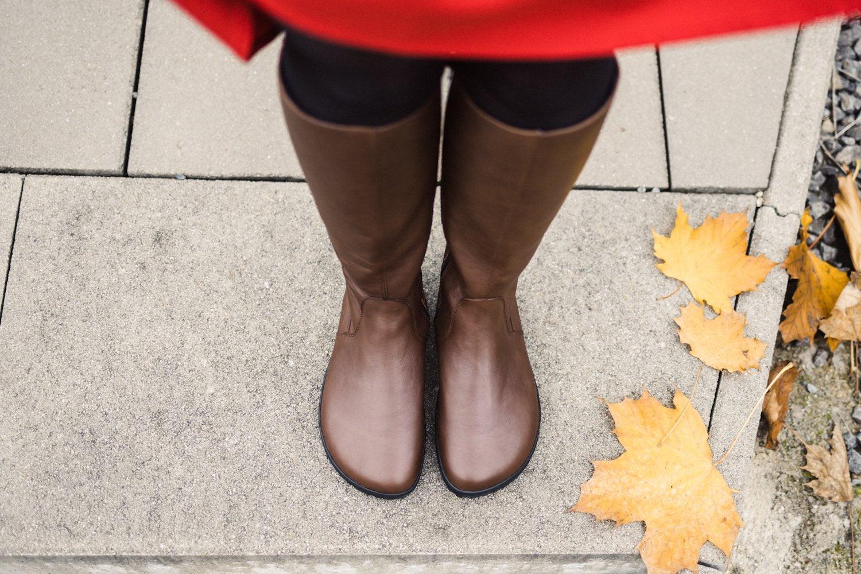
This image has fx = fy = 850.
Which sits closer to the camera, the pair of brown boots or the boot shaft at (372, 193), in this frame?
(A) the pair of brown boots
(B) the boot shaft
B
Work out how far the fallen leaf at (809, 287) is from the camera's viewpoint.
(A) 24 inches
(B) 40 inches
B
The brown leather boot at (378, 289) — depth?
(A) 30 inches
(B) 49 inches
A
